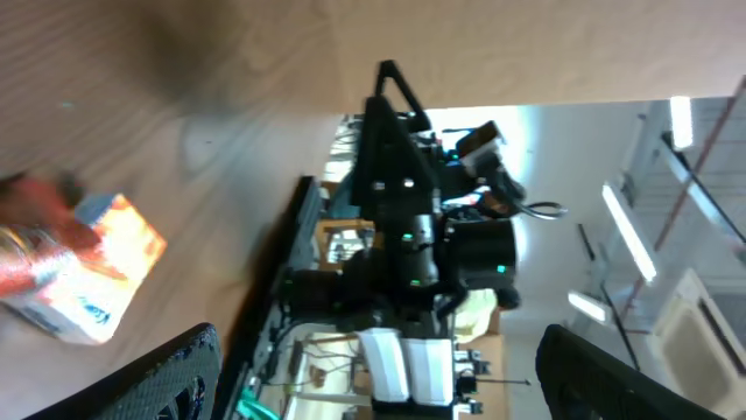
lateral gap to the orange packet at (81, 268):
0.16 m left.
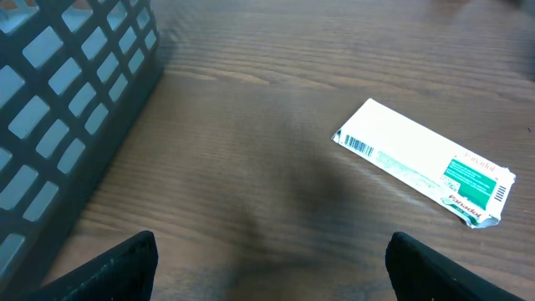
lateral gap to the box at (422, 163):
0.12 m right.
